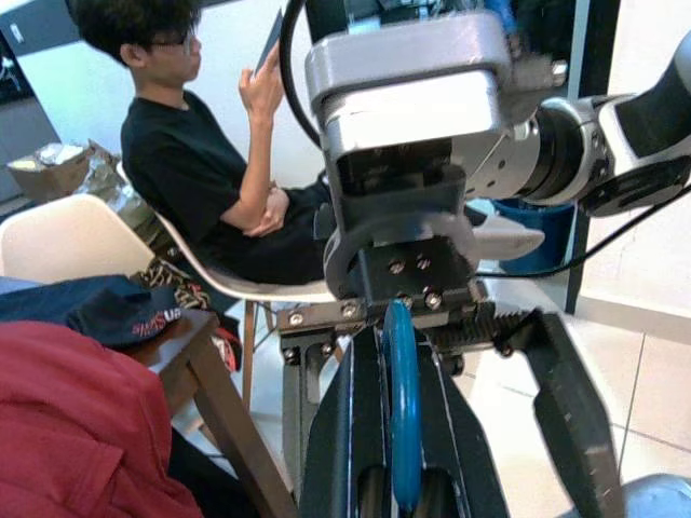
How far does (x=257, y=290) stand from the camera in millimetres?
1012

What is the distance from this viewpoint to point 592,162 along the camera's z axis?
27.9 cm

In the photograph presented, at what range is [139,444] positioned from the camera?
41.3 centimetres

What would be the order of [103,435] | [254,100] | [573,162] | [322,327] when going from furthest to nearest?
[254,100] → [103,435] → [573,162] → [322,327]

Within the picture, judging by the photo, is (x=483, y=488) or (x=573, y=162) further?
(x=573, y=162)

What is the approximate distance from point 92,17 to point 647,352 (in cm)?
149.8

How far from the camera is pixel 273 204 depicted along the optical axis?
3.201 ft

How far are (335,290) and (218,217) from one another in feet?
2.694

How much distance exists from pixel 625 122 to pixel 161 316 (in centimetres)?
49.4

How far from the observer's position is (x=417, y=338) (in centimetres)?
9.6

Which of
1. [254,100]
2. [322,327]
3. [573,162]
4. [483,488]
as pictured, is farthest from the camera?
[254,100]

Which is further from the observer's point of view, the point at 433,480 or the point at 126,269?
the point at 126,269

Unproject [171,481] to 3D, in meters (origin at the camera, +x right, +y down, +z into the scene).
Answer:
(-0.173, 0.221, 0.433)

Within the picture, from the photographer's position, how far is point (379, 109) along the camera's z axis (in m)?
0.102

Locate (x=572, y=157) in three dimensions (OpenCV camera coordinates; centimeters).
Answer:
(14.3, -6.4, 27.6)

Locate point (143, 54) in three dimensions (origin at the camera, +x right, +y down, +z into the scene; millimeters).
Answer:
(-394, -396, 848)

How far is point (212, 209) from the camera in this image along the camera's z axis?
3.108 feet

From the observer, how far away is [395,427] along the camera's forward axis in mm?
69

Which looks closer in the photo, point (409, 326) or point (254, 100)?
point (409, 326)

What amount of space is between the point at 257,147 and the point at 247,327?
0.503m

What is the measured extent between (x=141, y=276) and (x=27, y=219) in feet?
0.825

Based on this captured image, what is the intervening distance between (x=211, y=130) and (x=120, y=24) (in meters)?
0.255

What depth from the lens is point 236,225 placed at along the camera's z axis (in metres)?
0.971
